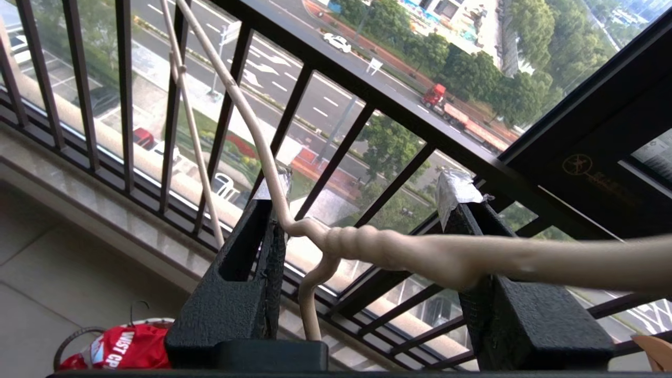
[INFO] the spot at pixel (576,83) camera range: 0.513 metres.
